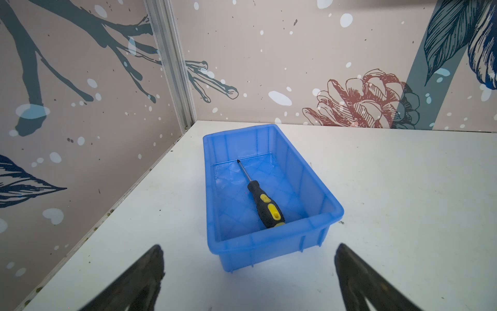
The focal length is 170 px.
the blue bin at [240, 240] longest dimension - 193 mm.
width of the blue bin at [240, 240] - 131 mm.
the blue bin at [240, 240] vs the handle at [271, 217] farther - The handle.
